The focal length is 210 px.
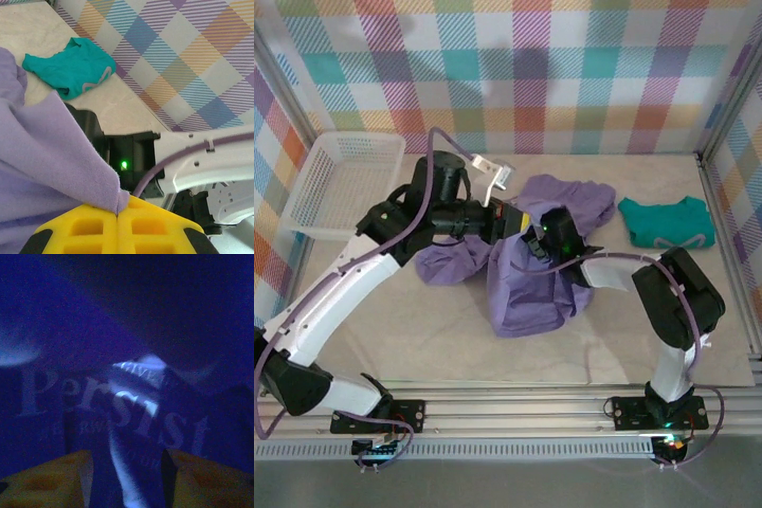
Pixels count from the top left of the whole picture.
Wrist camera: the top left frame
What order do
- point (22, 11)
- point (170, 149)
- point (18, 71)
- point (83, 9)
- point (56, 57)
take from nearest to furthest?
1. point (170, 149)
2. point (18, 71)
3. point (56, 57)
4. point (22, 11)
5. point (83, 9)

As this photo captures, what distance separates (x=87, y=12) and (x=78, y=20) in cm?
5.3

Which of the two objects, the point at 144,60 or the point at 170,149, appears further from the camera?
the point at 144,60

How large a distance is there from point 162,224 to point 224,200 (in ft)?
1.276

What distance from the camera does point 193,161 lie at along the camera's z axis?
0.223 meters

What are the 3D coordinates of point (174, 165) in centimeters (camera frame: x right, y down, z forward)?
(5.1, 4.1, 22.6)

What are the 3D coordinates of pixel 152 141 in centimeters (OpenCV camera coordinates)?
(3.0, 1.7, 25.0)

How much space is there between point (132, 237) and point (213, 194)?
0.423m

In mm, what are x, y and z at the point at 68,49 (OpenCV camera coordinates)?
(-169, -222, 584)

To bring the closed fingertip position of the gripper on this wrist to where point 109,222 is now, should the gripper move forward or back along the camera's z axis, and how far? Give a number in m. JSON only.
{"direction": "back", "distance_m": 0.026}

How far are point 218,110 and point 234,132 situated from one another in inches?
19.14

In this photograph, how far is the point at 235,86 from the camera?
61.5 cm

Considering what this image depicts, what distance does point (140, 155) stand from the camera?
0.798 ft

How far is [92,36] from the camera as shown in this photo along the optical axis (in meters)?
0.750

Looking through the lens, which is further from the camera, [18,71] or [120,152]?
[18,71]

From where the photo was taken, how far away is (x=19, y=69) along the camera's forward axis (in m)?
0.481

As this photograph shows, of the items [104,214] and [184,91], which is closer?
[104,214]

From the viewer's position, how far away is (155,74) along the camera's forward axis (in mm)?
714

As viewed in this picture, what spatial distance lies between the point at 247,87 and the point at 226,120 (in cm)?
12.0

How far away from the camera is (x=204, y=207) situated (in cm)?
44.7

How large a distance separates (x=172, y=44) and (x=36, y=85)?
1.357ft

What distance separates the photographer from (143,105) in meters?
0.699

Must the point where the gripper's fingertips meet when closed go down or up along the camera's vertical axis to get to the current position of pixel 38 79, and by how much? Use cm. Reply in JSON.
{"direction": "up", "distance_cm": 15.8}

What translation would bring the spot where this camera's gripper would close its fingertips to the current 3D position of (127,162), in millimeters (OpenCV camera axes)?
(5, 6, 150)

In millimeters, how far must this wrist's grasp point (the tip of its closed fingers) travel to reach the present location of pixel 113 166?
159

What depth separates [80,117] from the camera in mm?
191

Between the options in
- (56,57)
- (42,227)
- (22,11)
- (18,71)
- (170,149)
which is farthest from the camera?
(22,11)
